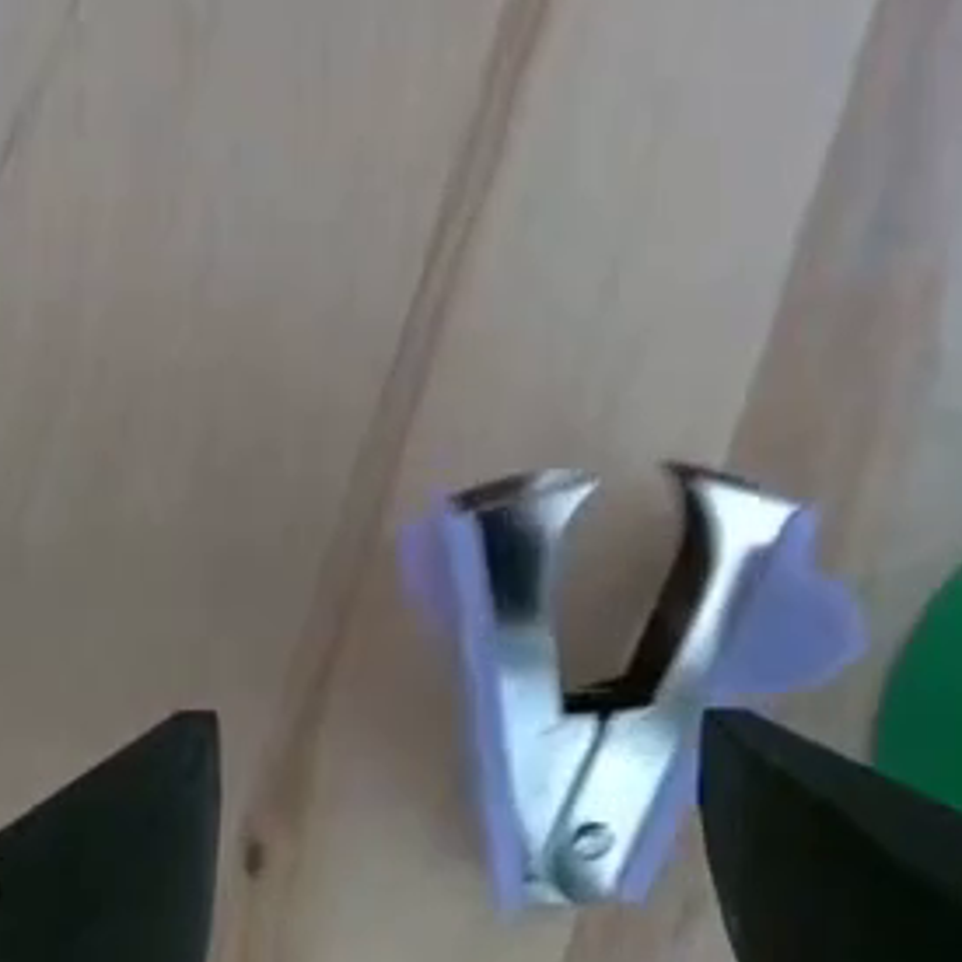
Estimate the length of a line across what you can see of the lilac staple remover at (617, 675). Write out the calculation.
Actual size ≈ 4.5 cm
Endpoints: (467, 717), (851, 610)
Size in the image = √((851 - 467)² + (717 - 610)²) = 399 px
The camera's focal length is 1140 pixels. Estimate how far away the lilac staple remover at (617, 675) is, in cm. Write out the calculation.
Depth = focal length · actual size / size in the image = 1140 · 4.5 / 399 = 12.9 cm
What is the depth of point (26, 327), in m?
0.120
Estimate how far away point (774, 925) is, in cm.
9.0
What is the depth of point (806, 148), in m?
0.141
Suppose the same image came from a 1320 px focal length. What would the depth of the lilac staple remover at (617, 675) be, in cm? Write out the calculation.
Depth = focal length · actual size / size in the image = 1320 · 4.5 / 399 = 14.9 cm
